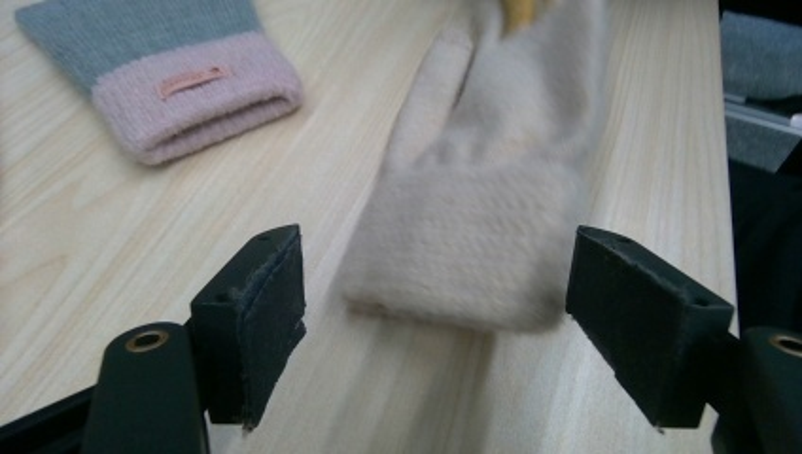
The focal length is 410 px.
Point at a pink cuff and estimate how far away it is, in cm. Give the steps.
Location: (178, 99)
Edges: (112, 127), (282, 59)
Size in pixels = √((282 − 112)² + (127 − 59)²) = 183 px
Real size ≈ 7.7 cm
Depth = focal length × real size ÷ size in pixels = 410 × 7.7 ÷ 183 = 17.3 cm
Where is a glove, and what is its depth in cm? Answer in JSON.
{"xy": [182, 70], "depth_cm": 18.2}
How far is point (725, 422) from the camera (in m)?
0.07
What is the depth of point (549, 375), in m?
0.14
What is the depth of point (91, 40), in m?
0.20
